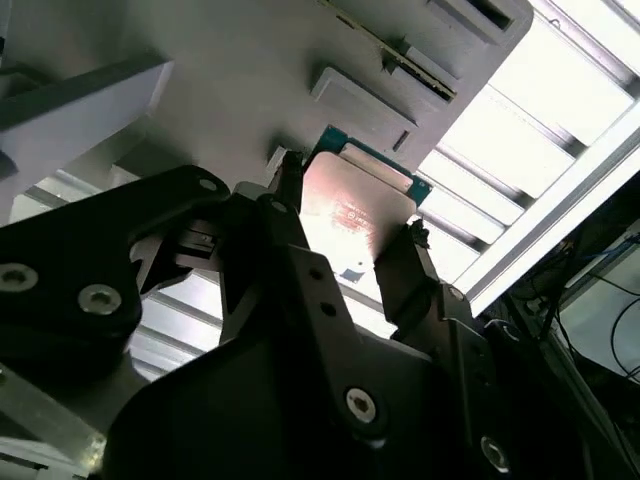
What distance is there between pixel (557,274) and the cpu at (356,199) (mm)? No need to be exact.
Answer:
1255 millimeters
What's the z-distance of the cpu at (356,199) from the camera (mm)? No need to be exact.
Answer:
Depth: 144 millimeters.
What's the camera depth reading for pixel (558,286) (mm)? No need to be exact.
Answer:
Pixel (558,286) sits about 1074 millimeters away.
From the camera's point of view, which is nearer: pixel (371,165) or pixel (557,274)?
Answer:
Pixel (371,165) is nearer the lens.
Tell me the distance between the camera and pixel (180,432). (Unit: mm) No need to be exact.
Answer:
It's roughly 55 millimeters from the lens.
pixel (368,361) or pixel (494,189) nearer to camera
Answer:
Going with pixel (368,361).
